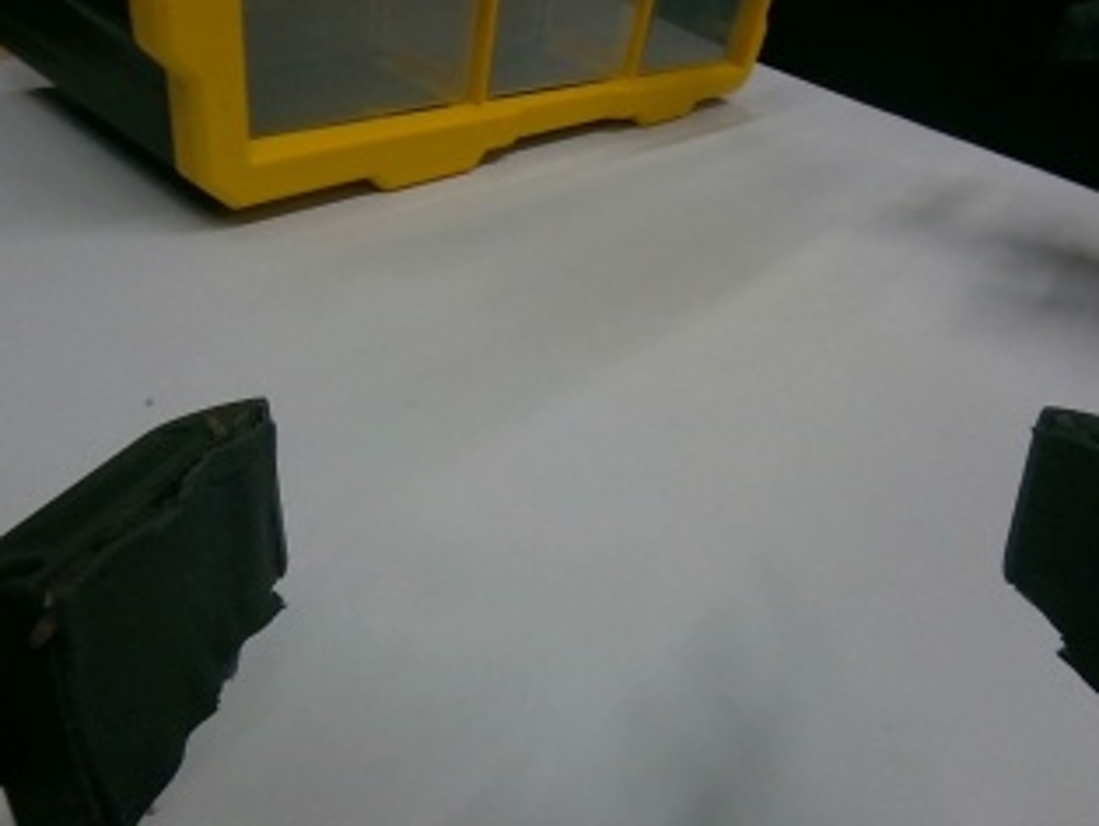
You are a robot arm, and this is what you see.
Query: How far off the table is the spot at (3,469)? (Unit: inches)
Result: Approx. 0.0 in.
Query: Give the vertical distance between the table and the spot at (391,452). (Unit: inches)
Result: Approx. 0.0 in.
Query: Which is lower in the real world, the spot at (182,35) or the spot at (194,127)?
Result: The spot at (194,127).
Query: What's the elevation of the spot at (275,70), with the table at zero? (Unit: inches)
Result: Approx. 1.9 in.
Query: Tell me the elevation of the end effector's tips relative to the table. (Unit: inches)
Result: Approx. 2.6 in.
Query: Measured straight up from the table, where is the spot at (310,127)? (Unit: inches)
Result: Approx. 1.0 in.
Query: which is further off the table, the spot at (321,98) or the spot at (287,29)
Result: The spot at (287,29).
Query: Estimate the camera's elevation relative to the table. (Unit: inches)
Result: Approx. 5.5 in.
